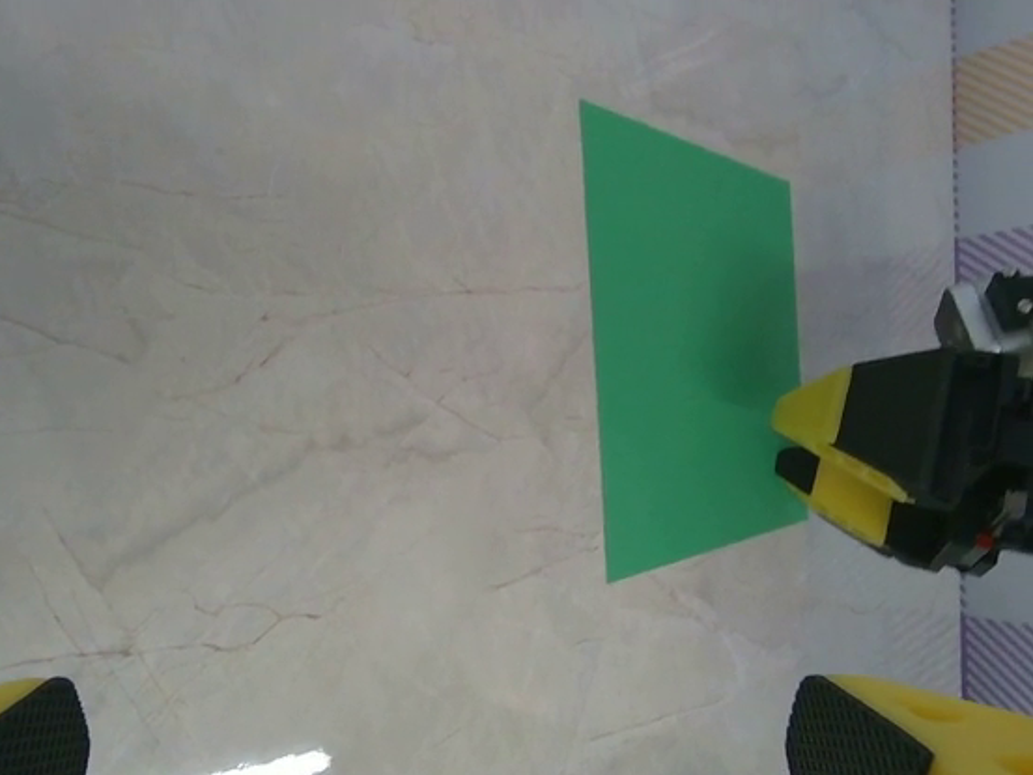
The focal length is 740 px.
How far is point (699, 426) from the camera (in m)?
0.34
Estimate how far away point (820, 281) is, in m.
0.43
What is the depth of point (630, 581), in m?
0.30
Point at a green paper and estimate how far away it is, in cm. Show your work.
Location: (690, 228)
Edge pixels: (684, 142), (707, 549)
Size in pixels = sqrt((707 - 684)^2 + (549 - 142)^2) = 408 px
Real size ≈ 18.8 cm
Depth = focal length * real size / size in pixels = 740 * 18.8 / 408 = 34.1 cm
